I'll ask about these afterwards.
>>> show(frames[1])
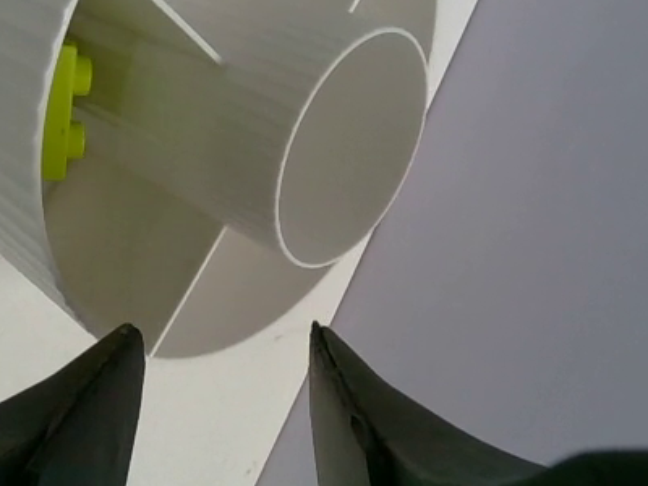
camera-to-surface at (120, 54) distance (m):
0.151
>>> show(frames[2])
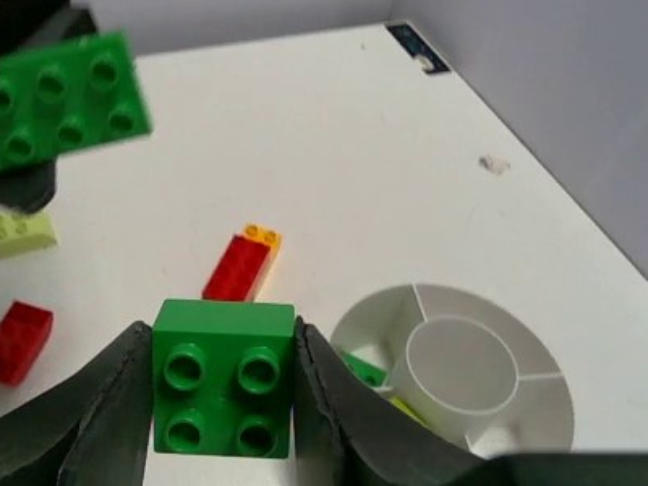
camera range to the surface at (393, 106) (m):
0.712
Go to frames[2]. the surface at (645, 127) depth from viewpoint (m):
0.574
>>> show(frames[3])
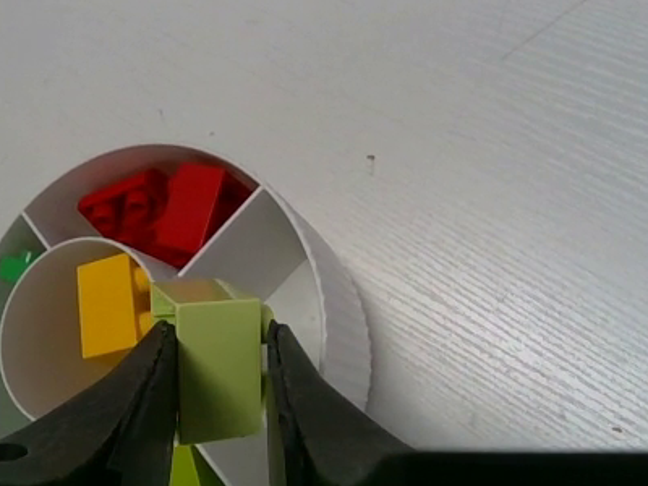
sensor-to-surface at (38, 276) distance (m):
0.203
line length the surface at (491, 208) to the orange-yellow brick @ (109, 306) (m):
0.171
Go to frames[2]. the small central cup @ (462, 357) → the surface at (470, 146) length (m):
0.349
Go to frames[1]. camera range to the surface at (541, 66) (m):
0.425
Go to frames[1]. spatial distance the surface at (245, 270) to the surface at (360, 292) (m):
0.270
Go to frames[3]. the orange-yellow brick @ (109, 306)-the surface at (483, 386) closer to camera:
orange-yellow brick @ (109, 306)
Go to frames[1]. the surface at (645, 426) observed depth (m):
0.387
